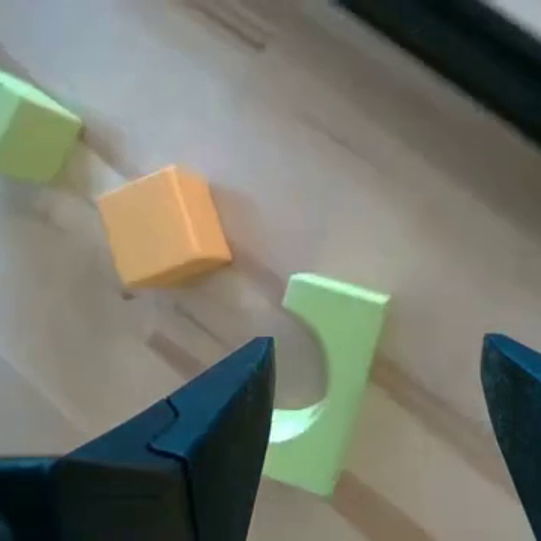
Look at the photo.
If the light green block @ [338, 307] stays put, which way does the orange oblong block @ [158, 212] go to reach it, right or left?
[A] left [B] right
[B]
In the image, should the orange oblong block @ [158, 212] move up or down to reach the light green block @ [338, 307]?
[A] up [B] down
[B]
